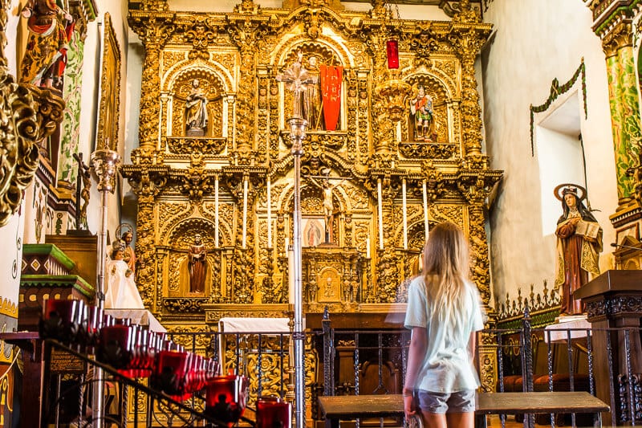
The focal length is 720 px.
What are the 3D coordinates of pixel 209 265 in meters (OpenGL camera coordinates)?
(-1.96, -0.91, -12.61)

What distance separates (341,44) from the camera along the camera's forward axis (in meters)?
13.8

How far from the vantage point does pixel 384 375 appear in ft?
27.2

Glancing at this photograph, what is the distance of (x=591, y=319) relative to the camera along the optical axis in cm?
584

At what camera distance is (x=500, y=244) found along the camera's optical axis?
13.3 metres

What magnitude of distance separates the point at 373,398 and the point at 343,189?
9.04m

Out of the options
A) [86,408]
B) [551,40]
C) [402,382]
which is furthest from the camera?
[551,40]

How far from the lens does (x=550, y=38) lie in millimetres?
11828

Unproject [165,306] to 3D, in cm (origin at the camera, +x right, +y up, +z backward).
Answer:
(-260, -155, -1198)

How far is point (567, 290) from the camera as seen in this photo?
9531 millimetres

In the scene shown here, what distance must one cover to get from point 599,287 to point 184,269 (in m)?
8.45

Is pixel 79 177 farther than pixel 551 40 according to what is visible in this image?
No

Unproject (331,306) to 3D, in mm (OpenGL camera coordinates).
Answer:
(155, -1424, -11039)

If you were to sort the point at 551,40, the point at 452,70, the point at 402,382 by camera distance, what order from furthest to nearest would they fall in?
1. the point at 452,70
2. the point at 551,40
3. the point at 402,382

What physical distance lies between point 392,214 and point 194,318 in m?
3.93

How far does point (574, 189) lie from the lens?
31.7ft

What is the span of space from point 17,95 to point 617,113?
805cm

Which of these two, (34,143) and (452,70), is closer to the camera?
(34,143)

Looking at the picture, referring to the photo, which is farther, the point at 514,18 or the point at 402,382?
the point at 514,18

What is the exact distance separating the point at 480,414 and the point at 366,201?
9196 millimetres

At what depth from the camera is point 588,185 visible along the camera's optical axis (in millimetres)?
10391

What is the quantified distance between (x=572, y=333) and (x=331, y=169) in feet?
19.4

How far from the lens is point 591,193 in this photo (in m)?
10.3
